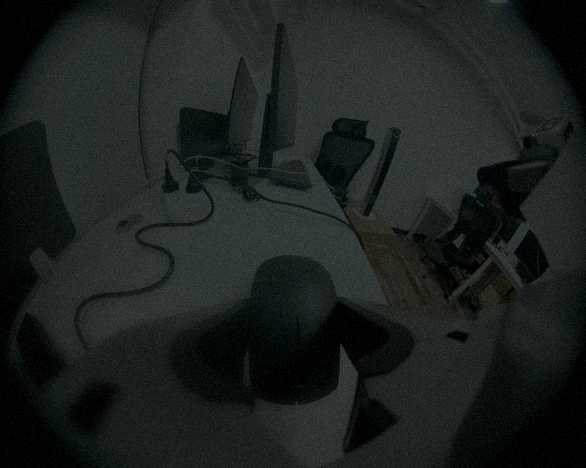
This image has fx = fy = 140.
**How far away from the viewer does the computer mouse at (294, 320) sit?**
roughly 71 millimeters

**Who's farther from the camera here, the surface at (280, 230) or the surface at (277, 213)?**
the surface at (277, 213)

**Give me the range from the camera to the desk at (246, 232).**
roughly 230 millimeters

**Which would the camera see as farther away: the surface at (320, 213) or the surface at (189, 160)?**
the surface at (189, 160)

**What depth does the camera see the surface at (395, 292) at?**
roughly 1074 millimeters

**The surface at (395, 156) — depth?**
roughly 1335 millimeters

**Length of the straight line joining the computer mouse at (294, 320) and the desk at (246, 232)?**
roughly 186 millimeters

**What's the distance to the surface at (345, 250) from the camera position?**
roughly 241 millimeters

